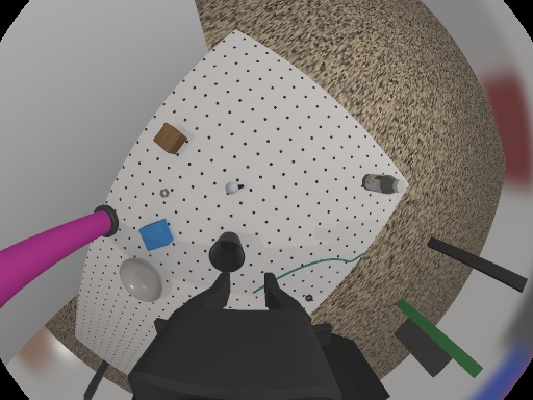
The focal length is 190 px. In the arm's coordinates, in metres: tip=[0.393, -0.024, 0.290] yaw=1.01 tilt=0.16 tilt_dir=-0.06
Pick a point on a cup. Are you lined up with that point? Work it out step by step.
Cup: at (227, 253)
Spot straight below the gripper: (244, 212)
Error right in the image ≈ -0.043 m
Error up in the image ≈ -0.095 m
Image right, in the arm's axes = (cos(yaw), sin(yaw)) = (cos(1.01), sin(1.01)) = (0.532, 0.847)
Image up, in the arm's axes = (-sin(yaw), cos(yaw)) = (-0.847, 0.532)
Move = error right × image right + error up × image up = -0.043 × (0.532, 0.847) + (-0.095) × (-0.847, 0.532) = (0.058, -0.087) m
Target = tip + move = (0.393, -0.024) + (0.058, -0.087) = (0.451, -0.111) m
Distance to move = √(0.058² + (-0.087)²) = 0.105 m
Lined up (within 0.02 m)? 0.105 ≥ 0.02, so no
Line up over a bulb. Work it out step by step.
Bulb: at (233, 188)
Spot straight below the gripper: (244, 212)
Error right in the image ≈ -0.024 m
Error up in the image ≈ 0.061 m
Image right, in the arm's axes = (cos(yaw), sin(yaw)) = (cos(1.01), sin(1.01)) = (0.532, 0.847)
Image up, in the arm's axes = (-sin(yaw), cos(yaw)) = (-0.847, 0.532)
Move = error right × image right + error up × image up = -0.024 × (0.532, 0.847) + 0.061 × (-0.847, 0.532) = (-0.064, 0.012) m
Target = tip + move = (0.393, -0.024) + (-0.064, 0.012) = (0.329, -0.012) m
Distance to move = √((-0.064)² + 0.012²) = 0.065 m
Already lined up (within 0.02 m)? 0.065 ≥ 0.02, so no
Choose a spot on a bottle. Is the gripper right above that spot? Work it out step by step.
Bottle: at (383, 183)
Spot straight below the gripper: (244, 212)
Error right in the image ≈ 0.310 m
Error up in the image ≈ 0.080 m
Image right, in the arm's axes = (cos(yaw), sin(yaw)) = (cos(1.01), sin(1.01)) = (0.532, 0.847)
Image up, in the arm's axes = (-sin(yaw), cos(yaw)) = (-0.847, 0.532)
Move = error right × image right + error up × image up = 0.310 × (0.532, 0.847) + 0.080 × (-0.847, 0.532) = (0.097, 0.305) m
Target = tip + move = (0.393, -0.024) + (0.097, 0.305) = (0.490, 0.281) m
Distance to move = √(0.097² + 0.305²) = 0.320 m
Lined up (within 0.02 m)? 0.320 ≥ 0.02, so no
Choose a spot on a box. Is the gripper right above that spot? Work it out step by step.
Box: at (156, 234)
Spot straight below the gripper: (244, 212)
Error right in the image ≈ -0.208 m
Error up in the image ≈ -0.045 m
Image right, in the arm's axes = (cos(yaw), sin(yaw)) = (cos(1.01), sin(1.01)) = (0.532, 0.847)
Image up, in the arm's axes = (-sin(yaw), cos(yaw)) = (-0.847, 0.532)
Move = error right × image right + error up × image up = -0.208 × (0.532, 0.847) + (-0.045) × (-0.847, 0.532) = (-0.073, -0.200) m
Target = tip + move = (0.393, -0.024) + (-0.073, -0.200) = (0.320, -0.224) m
Distance to move = √((-0.073)² + (-0.200)²) = 0.213 m
Lined up (within 0.02 m)? 0.213 ≥ 0.02, so no
